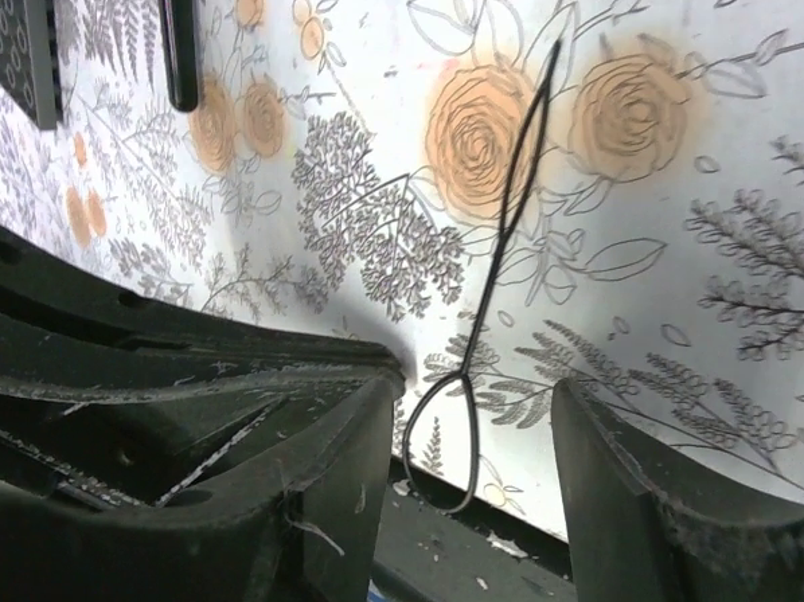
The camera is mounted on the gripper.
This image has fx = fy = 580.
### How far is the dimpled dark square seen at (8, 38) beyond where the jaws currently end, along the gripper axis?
roughly 282 millimetres

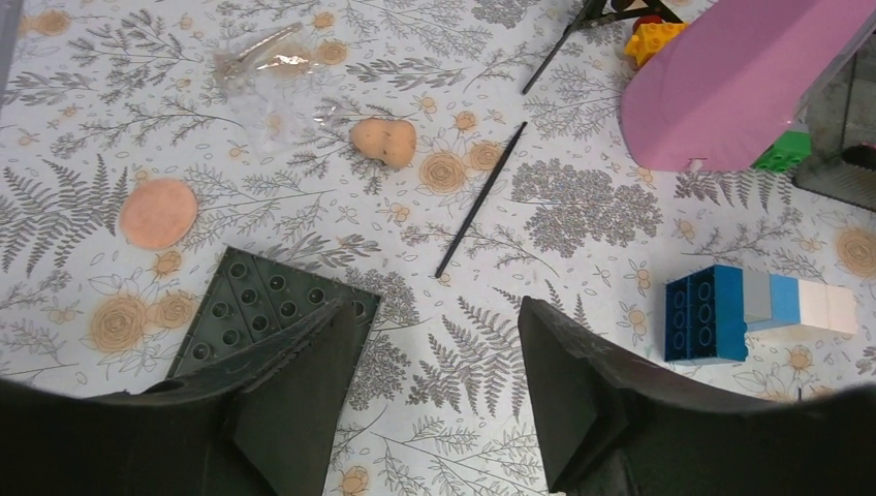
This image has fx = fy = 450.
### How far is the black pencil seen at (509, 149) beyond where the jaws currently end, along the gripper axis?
roughly 238 millimetres

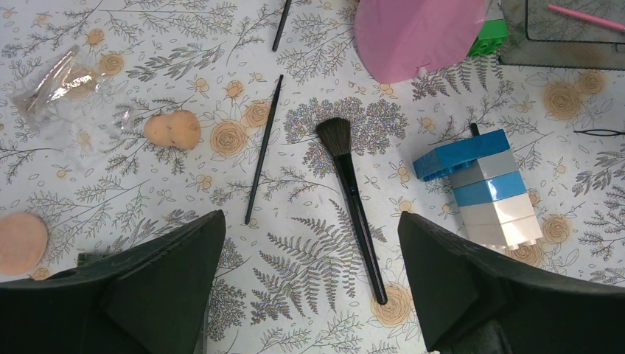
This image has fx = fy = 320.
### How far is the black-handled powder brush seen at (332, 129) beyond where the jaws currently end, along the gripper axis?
roughly 165 millimetres

